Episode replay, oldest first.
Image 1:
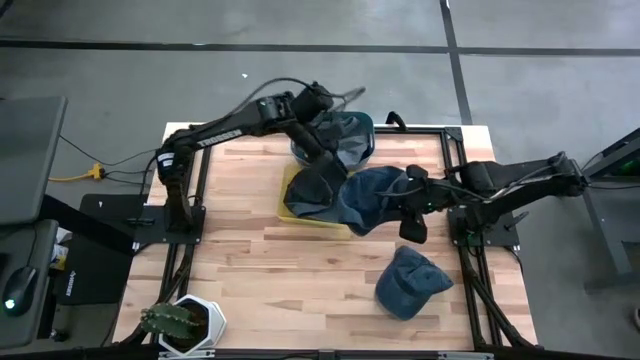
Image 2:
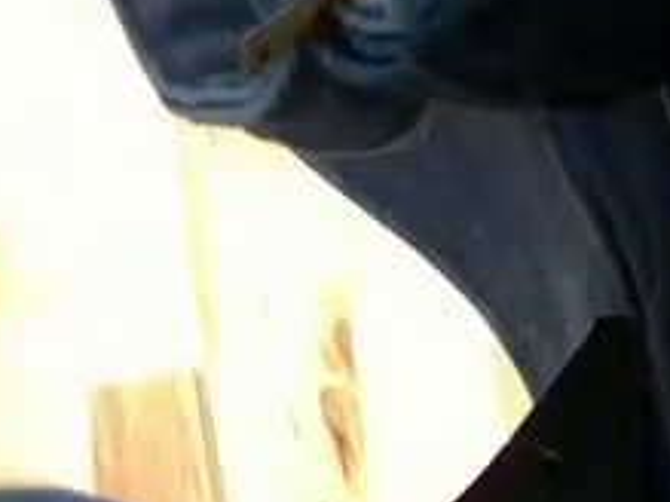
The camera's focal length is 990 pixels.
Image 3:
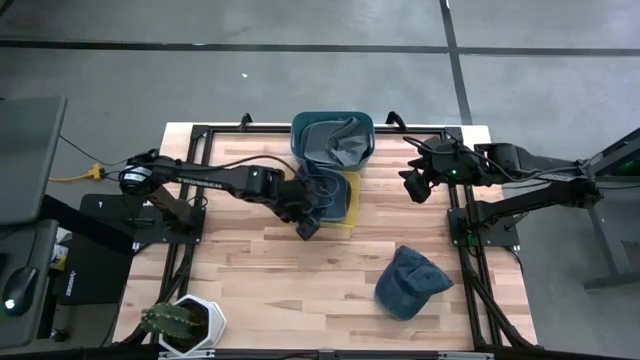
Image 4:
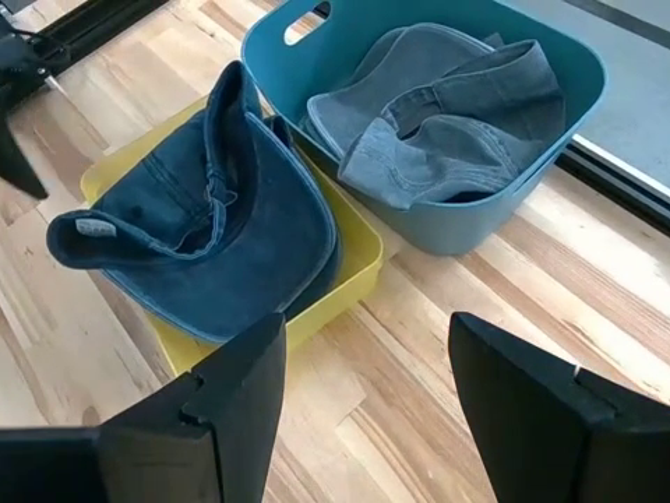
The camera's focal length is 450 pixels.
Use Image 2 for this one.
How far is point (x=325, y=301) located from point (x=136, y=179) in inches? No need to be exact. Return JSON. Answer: {"answer_in": 3}
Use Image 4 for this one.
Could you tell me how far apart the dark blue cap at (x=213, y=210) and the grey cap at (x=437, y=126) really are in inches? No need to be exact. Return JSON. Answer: {"answer_in": 8}
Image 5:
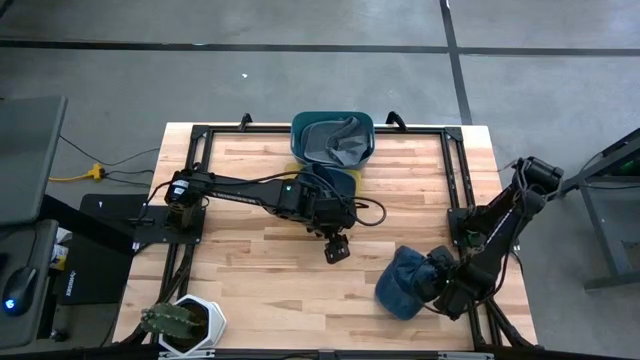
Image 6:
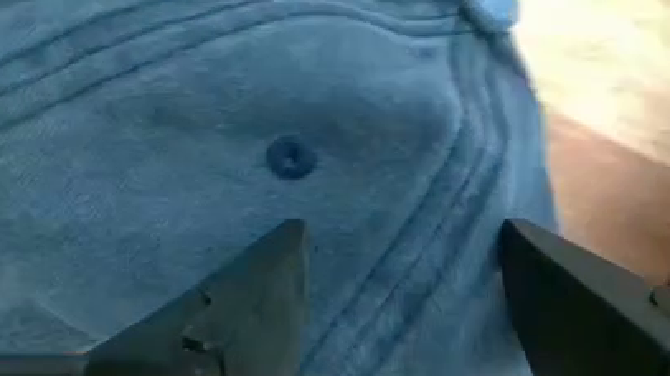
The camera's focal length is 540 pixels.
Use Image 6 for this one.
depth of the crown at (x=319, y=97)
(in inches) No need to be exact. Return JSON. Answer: {"answer_in": 4}
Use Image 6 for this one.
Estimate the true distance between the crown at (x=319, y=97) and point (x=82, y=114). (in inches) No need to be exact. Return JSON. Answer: {"answer_in": 2}
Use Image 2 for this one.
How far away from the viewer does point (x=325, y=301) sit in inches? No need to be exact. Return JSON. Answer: {"answer_in": 14}
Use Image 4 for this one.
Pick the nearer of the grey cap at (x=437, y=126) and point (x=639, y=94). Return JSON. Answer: {"answer": "grey cap at (x=437, y=126)"}
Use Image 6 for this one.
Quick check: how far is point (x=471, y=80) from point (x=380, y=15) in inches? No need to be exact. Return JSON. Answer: {"answer_in": 1}
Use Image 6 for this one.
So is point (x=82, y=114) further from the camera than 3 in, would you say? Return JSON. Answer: {"answer": true}
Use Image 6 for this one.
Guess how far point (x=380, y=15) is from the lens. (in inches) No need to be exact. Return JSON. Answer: {"answer_in": 5}
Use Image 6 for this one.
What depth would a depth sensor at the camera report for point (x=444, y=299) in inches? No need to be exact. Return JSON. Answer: {"answer_in": 4}
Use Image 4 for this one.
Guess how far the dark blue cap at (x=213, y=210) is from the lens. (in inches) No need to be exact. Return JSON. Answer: {"answer_in": 15}
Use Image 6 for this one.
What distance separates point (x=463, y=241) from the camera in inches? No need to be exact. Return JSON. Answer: {"answer_in": 4}
